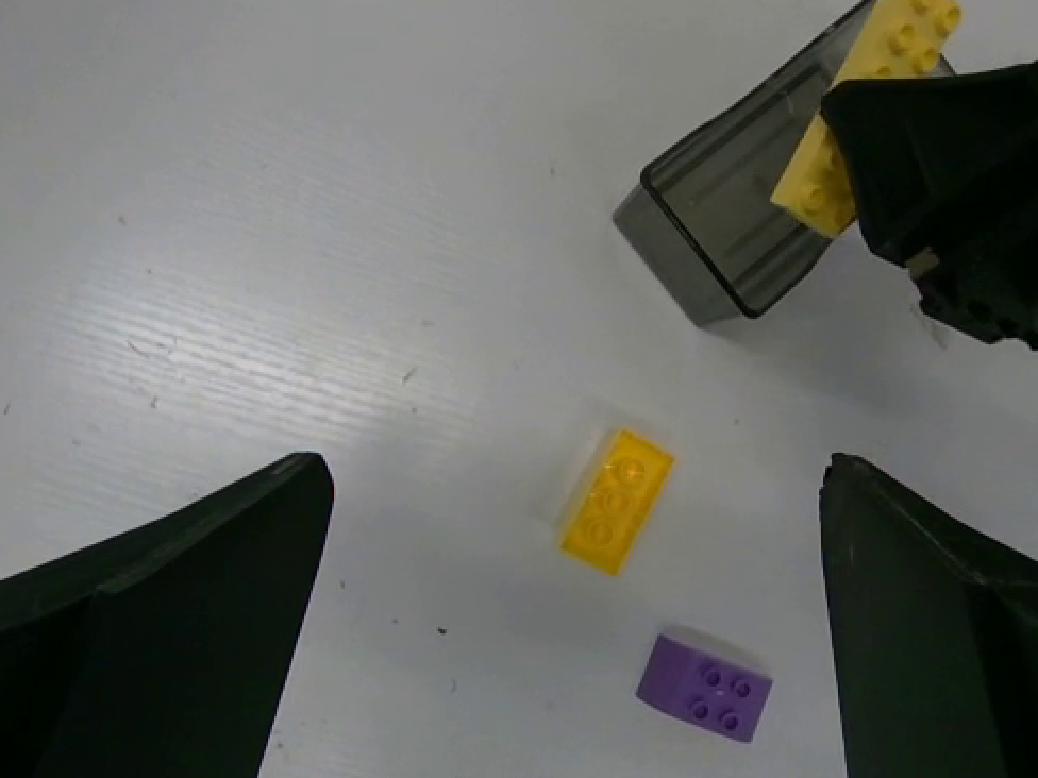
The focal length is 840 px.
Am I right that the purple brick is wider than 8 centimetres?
No
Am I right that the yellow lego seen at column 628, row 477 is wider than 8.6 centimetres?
No
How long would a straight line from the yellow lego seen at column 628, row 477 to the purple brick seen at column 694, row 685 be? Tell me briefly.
About 10.1 centimetres.
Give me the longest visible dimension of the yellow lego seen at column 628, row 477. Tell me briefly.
It's 6.0 centimetres long.
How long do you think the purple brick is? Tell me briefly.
5.7 centimetres.
